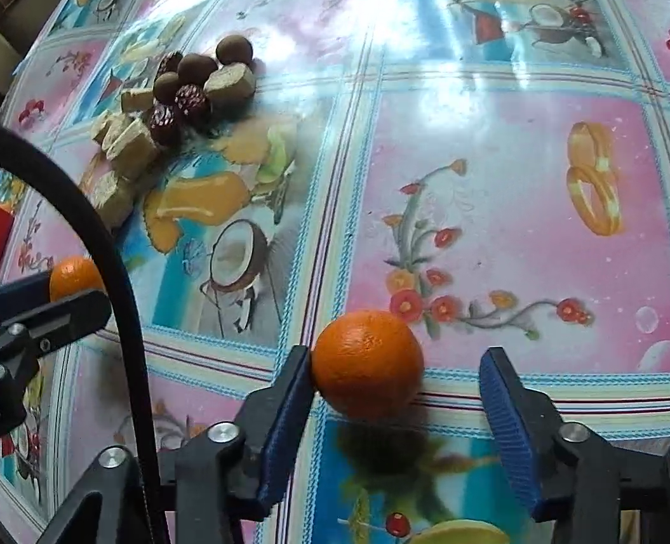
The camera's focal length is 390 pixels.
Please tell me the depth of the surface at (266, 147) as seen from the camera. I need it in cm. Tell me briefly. About 18.5 centimeters.
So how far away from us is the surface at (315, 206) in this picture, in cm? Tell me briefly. Its depth is about 16.3 centimeters.
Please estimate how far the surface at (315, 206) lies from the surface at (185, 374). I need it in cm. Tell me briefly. About 9.2 centimeters.
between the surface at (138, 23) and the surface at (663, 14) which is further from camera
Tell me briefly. The surface at (138, 23) is the more distant one.
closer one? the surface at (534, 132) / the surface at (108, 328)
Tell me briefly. The surface at (534, 132) is nearer the lens.
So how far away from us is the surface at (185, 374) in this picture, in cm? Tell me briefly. It's 15.8 centimeters away.
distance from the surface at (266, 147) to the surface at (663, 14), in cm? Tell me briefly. I'd say 25.8 centimeters.
